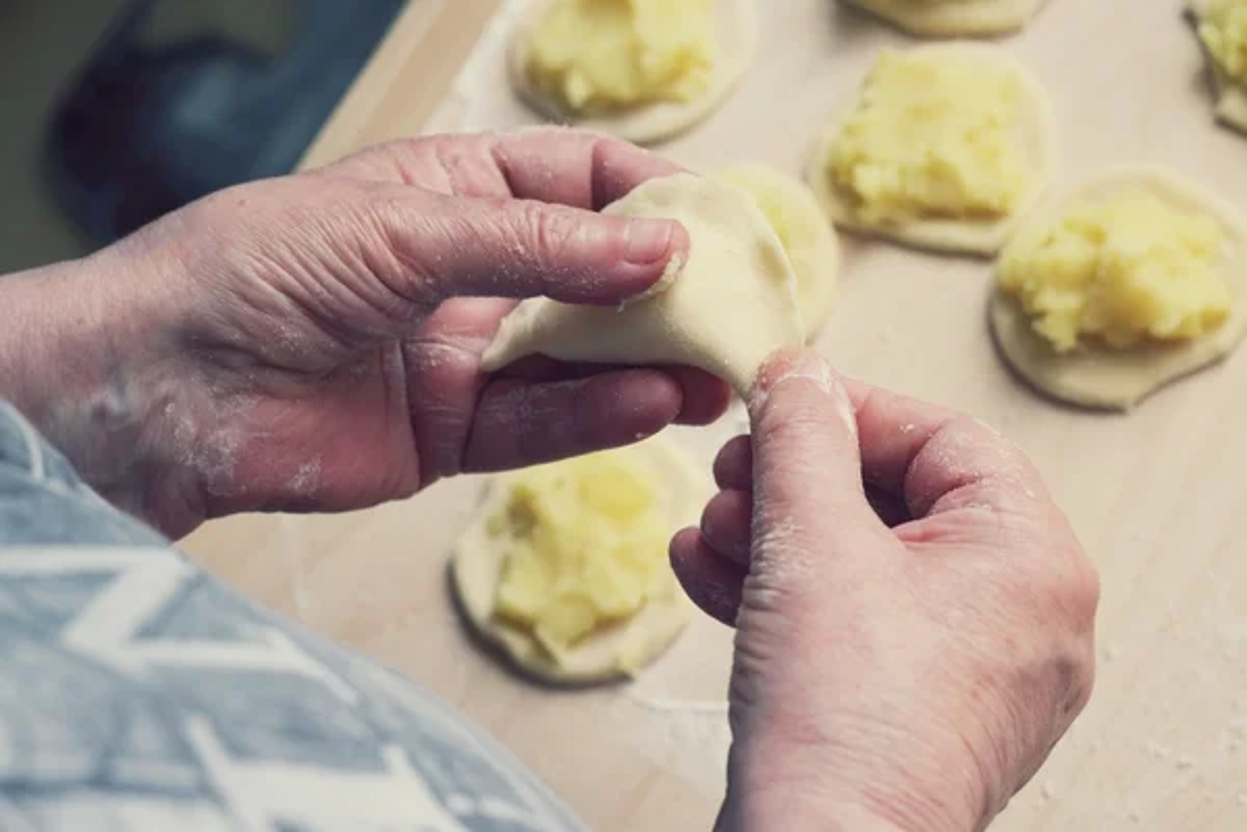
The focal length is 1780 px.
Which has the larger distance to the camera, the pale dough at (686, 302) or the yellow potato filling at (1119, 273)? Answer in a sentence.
As for the pale dough at (686, 302) and the yellow potato filling at (1119, 273), the farther away is the yellow potato filling.
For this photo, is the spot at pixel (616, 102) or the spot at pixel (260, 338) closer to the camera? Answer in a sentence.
Depth-wise, of the spot at pixel (616, 102) and the spot at pixel (260, 338), the nearer is the spot at pixel (260, 338).
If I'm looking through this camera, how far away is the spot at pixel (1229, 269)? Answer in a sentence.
Looking through the camera, the spot at pixel (1229, 269) is about 19.3 inches away.
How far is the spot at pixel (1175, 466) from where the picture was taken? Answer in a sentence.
The photo places the spot at pixel (1175, 466) at a depth of 18.9 inches.
